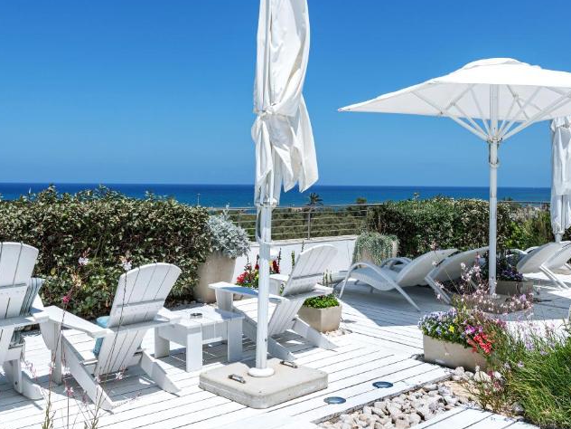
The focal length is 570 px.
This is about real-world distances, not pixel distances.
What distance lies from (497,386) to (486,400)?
0.14 m

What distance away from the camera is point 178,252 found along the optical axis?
22.8 ft

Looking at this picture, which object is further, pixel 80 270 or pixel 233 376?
pixel 80 270

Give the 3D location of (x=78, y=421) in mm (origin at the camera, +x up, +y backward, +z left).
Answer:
(-1312, -3629, 1321)

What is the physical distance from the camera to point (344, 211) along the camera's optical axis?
1177cm

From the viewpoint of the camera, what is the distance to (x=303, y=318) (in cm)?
608

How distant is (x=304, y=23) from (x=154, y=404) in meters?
2.88

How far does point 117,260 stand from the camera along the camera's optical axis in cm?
644

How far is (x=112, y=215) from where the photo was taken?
6.40 m

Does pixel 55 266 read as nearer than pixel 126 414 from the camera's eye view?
No

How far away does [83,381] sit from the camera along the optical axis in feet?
13.0

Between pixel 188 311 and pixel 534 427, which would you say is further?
pixel 188 311

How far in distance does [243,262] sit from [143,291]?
13.4 ft

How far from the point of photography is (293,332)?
5.90 meters

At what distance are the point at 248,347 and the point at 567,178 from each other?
599cm

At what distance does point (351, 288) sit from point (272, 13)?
17.6 feet

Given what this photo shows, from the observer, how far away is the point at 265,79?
3968 mm

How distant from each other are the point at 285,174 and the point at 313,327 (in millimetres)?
2268

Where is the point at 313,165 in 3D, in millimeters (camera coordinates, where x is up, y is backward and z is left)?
(380, -4341, -217)

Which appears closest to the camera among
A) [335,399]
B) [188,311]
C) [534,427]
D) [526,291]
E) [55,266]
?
[534,427]

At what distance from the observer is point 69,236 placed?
6123mm

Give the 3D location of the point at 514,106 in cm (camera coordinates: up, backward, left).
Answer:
(139, -726, -294)

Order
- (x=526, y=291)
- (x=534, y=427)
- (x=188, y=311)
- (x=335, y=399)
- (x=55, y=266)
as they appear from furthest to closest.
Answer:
(x=526, y=291)
(x=55, y=266)
(x=188, y=311)
(x=335, y=399)
(x=534, y=427)
